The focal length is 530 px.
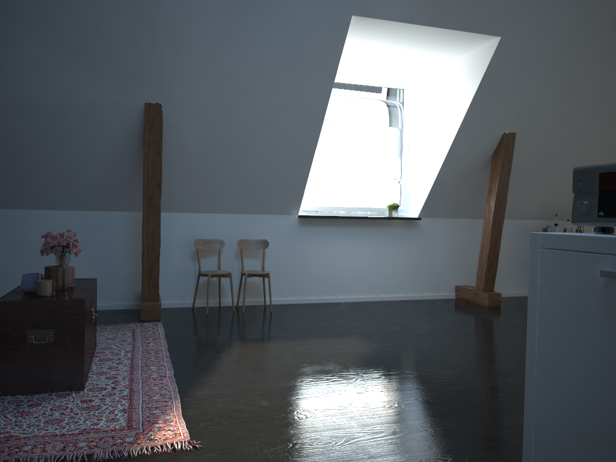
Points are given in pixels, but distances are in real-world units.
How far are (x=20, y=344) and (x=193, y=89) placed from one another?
253cm

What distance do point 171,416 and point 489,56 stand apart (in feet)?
13.7

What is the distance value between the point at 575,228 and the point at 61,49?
6.16m

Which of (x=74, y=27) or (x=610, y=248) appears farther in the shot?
(x=74, y=27)

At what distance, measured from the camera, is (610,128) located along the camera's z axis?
586 cm

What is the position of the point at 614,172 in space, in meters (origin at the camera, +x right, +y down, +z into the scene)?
(0.89, -0.17, 1.55)

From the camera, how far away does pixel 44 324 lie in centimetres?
277

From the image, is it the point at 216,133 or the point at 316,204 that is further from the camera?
the point at 316,204

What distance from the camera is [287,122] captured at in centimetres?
489

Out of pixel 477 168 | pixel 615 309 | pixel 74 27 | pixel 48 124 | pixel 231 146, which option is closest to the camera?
pixel 615 309

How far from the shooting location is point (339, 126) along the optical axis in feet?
73.3

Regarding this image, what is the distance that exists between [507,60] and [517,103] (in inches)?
21.6

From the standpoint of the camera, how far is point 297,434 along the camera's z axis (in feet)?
7.65

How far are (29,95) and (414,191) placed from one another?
404 centimetres

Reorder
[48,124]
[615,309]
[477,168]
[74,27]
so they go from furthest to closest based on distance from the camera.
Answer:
[477,168] → [48,124] → [74,27] → [615,309]

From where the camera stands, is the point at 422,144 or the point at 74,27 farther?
the point at 422,144

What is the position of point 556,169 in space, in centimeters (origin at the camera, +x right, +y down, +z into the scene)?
(285, -70, 613)

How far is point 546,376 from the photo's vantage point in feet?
5.35

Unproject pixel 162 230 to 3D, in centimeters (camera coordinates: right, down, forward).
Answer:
(-145, -1, 529)

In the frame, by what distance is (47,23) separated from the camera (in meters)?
3.87

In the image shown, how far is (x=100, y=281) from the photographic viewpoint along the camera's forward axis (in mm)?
5134

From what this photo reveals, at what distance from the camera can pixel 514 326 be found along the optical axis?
477cm

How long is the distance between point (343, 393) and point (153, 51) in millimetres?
2975
